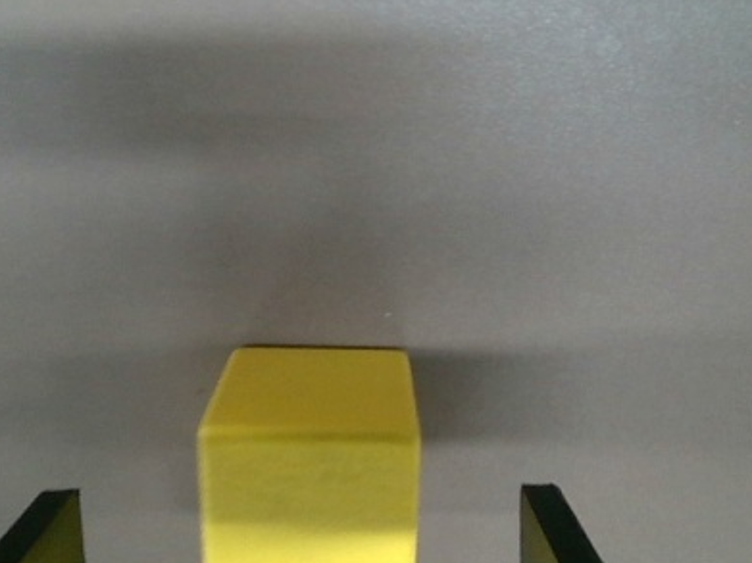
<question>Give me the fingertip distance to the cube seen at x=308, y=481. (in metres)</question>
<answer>0.005</answer>
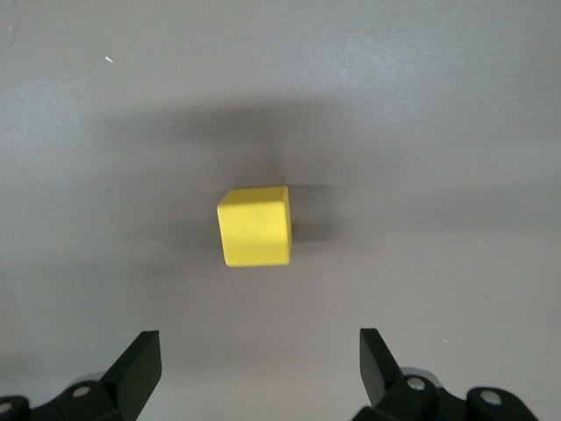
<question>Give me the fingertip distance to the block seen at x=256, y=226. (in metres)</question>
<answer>0.098</answer>
